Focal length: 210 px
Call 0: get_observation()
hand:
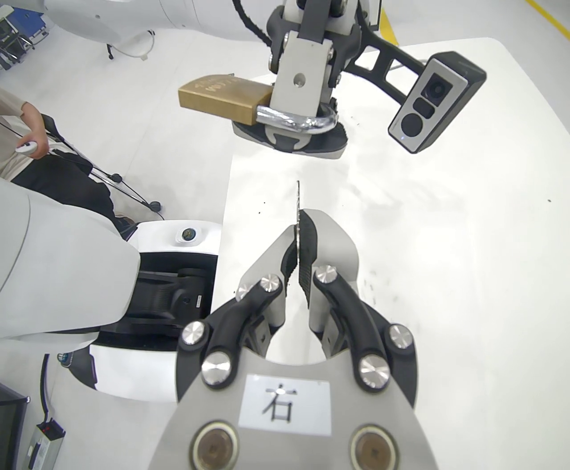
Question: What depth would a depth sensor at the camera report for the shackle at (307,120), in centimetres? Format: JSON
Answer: {"estimate_cm": 9}

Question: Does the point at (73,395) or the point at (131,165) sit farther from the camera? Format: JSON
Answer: {"estimate": "point at (131,165)"}

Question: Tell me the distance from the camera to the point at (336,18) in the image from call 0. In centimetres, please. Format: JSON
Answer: {"estimate_cm": 10}

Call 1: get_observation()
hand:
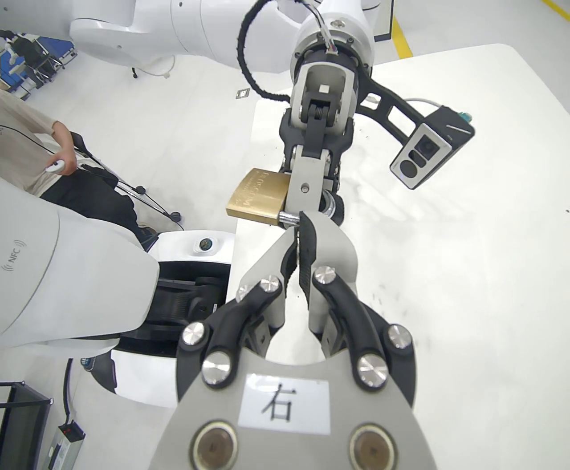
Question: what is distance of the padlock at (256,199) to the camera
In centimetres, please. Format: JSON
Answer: {"estimate_cm": 14}

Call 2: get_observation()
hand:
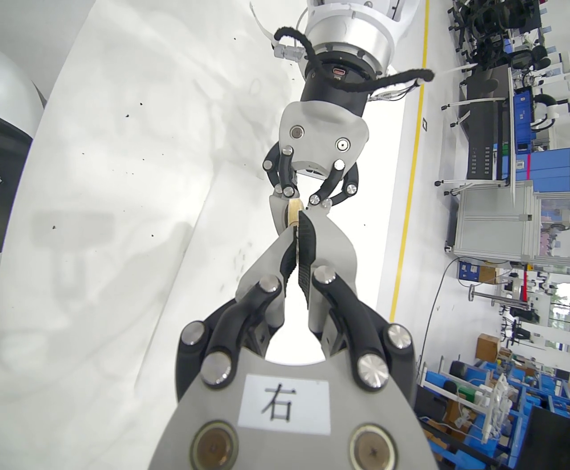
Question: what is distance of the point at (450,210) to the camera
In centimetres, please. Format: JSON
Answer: {"estimate_cm": 297}

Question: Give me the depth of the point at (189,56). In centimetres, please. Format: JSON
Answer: {"estimate_cm": 25}

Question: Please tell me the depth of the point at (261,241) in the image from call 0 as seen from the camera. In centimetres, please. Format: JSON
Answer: {"estimate_cm": 35}

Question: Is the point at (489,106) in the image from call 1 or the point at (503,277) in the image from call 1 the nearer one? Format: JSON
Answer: {"estimate": "point at (503,277) in the image from call 1"}

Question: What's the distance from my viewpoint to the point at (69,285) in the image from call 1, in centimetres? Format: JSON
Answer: {"estimate_cm": 29}

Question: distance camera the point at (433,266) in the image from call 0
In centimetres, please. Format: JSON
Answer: {"estimate_cm": 27}

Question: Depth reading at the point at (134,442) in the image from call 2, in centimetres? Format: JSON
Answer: {"estimate_cm": 22}

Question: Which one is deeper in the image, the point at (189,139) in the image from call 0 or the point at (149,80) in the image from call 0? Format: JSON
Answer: {"estimate": "point at (149,80) in the image from call 0"}

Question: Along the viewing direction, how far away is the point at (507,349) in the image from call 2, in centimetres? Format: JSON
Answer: {"estimate_cm": 438}

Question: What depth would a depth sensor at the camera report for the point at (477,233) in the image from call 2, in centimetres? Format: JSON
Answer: {"estimate_cm": 268}

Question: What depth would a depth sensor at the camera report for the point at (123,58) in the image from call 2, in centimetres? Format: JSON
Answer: {"estimate_cm": 22}

